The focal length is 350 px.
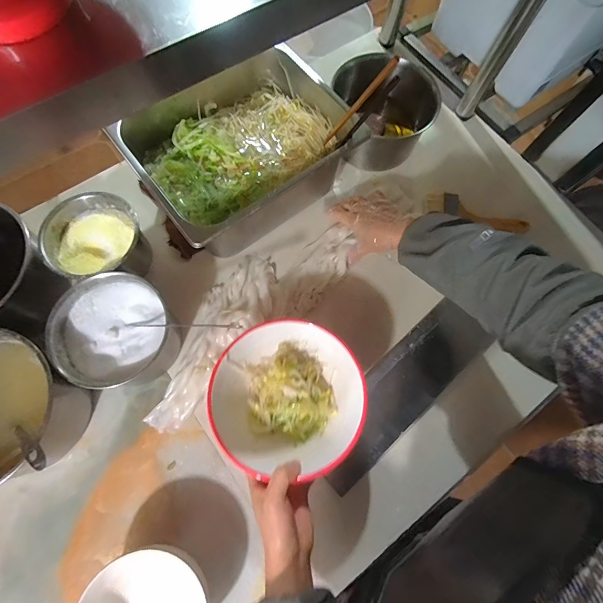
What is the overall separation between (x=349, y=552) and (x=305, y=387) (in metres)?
0.248

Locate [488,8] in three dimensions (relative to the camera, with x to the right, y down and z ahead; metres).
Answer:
(0.375, -0.587, 0.702)

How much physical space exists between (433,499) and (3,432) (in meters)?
0.607

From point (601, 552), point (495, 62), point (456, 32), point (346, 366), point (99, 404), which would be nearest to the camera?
point (601, 552)

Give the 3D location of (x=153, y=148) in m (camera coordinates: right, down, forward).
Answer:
(-0.249, -0.257, 0.588)

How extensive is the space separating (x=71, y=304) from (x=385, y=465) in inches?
20.44

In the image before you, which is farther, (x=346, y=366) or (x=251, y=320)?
(x=251, y=320)

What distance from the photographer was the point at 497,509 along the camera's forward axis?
0.274m

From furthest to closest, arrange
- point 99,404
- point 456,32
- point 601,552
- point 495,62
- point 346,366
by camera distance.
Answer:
point 456,32 > point 495,62 > point 99,404 > point 346,366 > point 601,552

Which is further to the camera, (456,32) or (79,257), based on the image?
(456,32)

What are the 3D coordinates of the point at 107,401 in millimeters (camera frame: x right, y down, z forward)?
(-304, 157, 549)

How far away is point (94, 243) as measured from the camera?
561 mm

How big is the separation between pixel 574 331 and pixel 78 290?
1.960 ft

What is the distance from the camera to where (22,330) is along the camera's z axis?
0.547m

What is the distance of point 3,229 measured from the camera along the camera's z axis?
0.561 m

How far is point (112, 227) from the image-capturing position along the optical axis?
1.807ft

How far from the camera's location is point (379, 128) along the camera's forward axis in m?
0.694

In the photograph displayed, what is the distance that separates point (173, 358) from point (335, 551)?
1.223ft

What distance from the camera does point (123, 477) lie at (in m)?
0.520

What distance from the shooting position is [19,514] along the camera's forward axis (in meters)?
0.501

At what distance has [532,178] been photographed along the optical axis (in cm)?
71.0

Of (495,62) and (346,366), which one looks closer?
(346,366)

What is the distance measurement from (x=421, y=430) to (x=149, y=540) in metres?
0.426
